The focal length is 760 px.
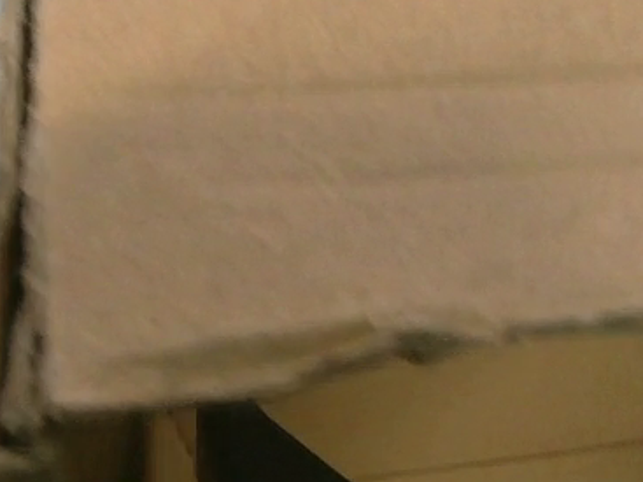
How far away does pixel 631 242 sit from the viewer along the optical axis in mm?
62

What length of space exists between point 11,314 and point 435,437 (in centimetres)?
18.3

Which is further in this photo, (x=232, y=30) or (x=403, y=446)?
(x=403, y=446)

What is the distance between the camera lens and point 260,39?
6.7cm

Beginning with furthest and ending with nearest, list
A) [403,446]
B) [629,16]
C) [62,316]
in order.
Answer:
[403,446], [629,16], [62,316]

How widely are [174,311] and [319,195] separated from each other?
15 millimetres

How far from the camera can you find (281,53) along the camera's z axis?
66mm

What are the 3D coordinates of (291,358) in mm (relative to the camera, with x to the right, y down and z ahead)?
(-2, 8, 53)

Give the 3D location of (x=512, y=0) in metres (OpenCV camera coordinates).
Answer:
(0.017, -0.022, 0.073)

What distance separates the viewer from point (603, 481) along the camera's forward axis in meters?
0.230

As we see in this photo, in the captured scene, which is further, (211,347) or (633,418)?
(633,418)

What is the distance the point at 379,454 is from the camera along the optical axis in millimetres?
220

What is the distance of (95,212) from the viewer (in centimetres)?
5.5

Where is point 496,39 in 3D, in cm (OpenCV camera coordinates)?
(1.5, -1.8, 7.1)

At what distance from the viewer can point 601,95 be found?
69mm

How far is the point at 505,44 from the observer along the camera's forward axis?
0.070m

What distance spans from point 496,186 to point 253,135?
19 mm

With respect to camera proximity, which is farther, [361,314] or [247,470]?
[247,470]

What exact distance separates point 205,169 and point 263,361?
16mm

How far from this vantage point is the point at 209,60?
6.5cm

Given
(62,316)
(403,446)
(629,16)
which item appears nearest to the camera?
(62,316)
